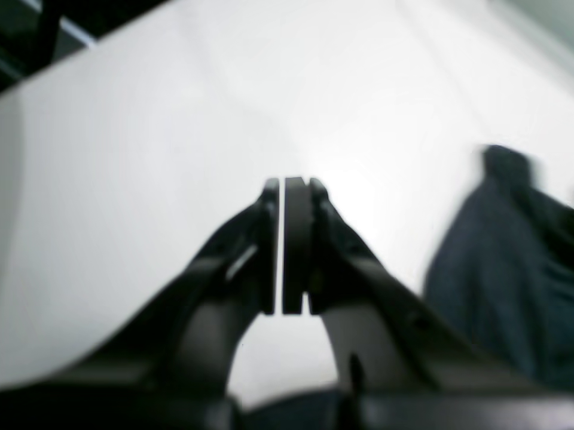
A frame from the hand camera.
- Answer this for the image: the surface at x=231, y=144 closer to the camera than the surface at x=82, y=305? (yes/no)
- no
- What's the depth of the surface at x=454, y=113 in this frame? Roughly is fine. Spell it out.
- thirty-five centimetres
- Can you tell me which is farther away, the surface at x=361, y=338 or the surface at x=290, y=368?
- the surface at x=290, y=368
